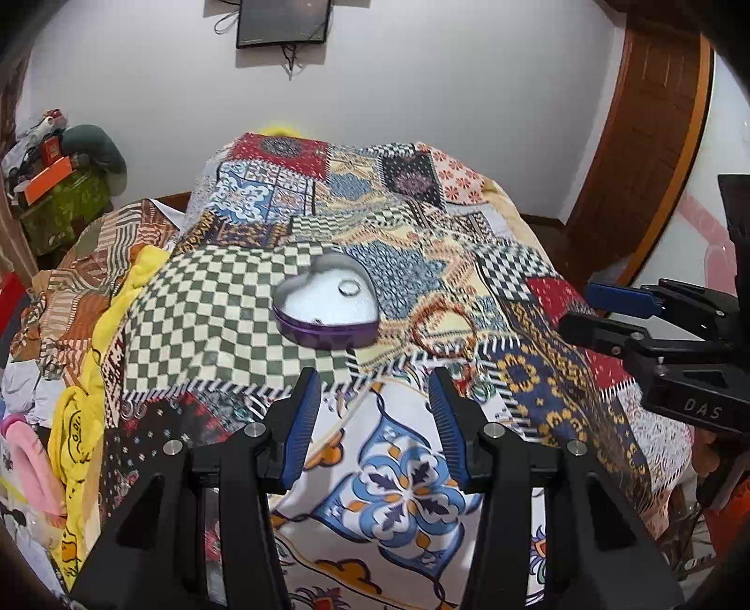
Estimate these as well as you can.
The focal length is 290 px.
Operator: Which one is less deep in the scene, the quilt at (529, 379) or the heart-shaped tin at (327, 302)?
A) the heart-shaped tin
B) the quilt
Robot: B) the quilt
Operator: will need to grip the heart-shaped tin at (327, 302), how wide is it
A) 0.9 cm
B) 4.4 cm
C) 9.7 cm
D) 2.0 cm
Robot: C) 9.7 cm
